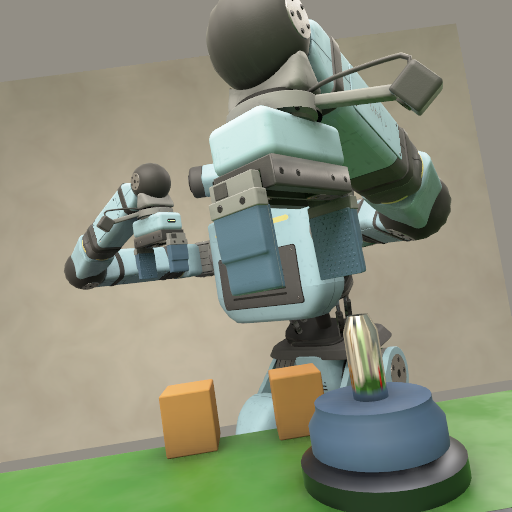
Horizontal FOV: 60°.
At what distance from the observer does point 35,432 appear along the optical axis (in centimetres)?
335.1

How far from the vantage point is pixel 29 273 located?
3438 mm

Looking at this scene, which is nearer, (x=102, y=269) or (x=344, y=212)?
(x=344, y=212)

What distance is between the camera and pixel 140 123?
3.552 meters

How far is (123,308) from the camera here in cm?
343.9

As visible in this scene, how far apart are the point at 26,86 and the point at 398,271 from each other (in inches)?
131.28

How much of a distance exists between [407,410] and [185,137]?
3493 mm

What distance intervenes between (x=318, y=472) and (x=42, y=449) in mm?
3703

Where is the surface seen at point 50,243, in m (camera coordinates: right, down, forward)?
(-1.612, -0.098, 3.460)

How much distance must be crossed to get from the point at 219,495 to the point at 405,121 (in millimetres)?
3742

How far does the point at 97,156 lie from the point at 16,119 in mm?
714

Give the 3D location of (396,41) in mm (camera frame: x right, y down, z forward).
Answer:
(1168, -1783, 3665)

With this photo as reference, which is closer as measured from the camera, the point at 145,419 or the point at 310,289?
the point at 310,289

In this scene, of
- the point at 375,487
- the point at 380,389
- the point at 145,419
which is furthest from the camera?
the point at 145,419

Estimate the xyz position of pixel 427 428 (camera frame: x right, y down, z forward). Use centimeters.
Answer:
(11.3, 11.4, 29.0)

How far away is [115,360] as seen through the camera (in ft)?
11.179

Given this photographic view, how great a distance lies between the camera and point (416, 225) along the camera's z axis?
1.941ft

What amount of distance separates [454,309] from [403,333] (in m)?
0.455

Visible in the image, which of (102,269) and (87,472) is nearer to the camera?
(87,472)

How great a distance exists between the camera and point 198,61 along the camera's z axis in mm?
3604

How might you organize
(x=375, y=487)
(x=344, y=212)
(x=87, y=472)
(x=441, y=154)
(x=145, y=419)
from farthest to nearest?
(x=441, y=154) → (x=145, y=419) → (x=87, y=472) → (x=344, y=212) → (x=375, y=487)

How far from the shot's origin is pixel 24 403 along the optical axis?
3.364 m

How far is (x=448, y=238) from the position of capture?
3.553 meters
